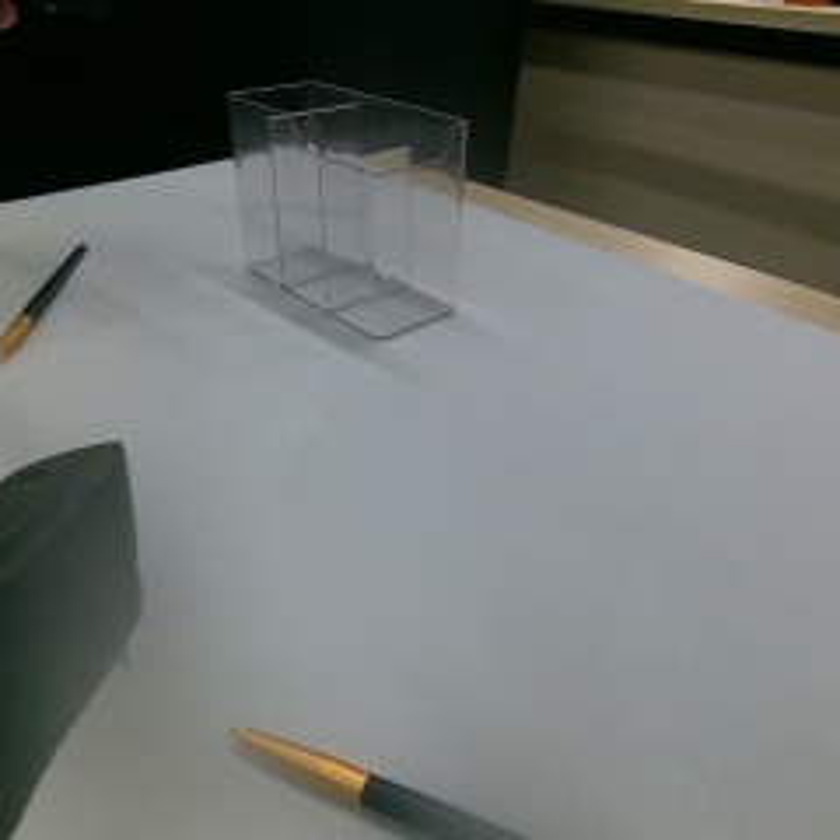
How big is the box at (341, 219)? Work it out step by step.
Real size ≈ 12.4 cm
Endpoints: (336, 317), (349, 94)
Size in the image = √((349 - 336)² + (317 - 94)²) = 223 px
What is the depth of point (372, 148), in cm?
40.3
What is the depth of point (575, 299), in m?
0.431
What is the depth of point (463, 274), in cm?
45.9
